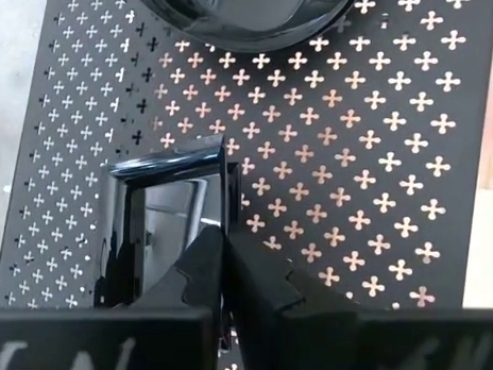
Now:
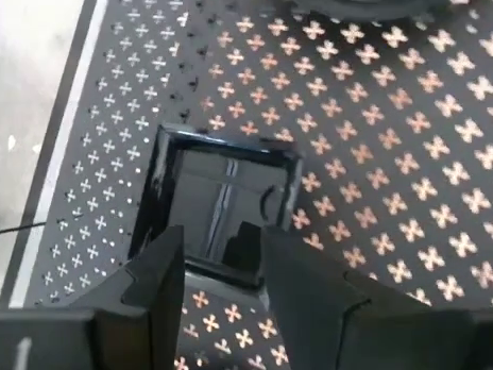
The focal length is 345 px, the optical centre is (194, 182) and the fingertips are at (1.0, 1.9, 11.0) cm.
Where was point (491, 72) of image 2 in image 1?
[404, 66]
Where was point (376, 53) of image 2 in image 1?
[302, 60]
